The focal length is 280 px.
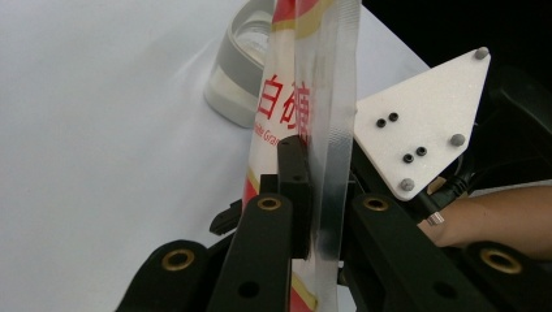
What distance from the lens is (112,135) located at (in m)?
0.25

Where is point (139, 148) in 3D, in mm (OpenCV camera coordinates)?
(-125, -7, 259)

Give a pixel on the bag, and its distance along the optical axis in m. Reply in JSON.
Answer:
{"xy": [277, 99], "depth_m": 0.141}

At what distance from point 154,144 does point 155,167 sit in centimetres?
2.2

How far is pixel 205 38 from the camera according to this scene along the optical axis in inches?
12.68

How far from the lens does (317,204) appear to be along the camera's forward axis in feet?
0.27

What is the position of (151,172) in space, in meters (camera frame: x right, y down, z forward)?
(-0.114, 0.015, 0.257)

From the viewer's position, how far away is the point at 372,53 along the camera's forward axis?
438 mm

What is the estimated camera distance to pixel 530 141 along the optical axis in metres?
0.42

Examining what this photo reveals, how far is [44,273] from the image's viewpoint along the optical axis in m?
0.21

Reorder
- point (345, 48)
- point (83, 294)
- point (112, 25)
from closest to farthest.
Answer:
point (345, 48) < point (83, 294) < point (112, 25)

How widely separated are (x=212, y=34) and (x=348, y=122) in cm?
30.3

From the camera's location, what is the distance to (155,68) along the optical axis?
0.29 meters

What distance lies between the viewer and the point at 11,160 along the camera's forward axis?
0.22 meters

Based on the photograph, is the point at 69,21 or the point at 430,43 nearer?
the point at 69,21

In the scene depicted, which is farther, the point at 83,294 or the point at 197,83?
the point at 197,83

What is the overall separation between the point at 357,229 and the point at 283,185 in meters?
0.02

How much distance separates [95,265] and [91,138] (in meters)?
0.11
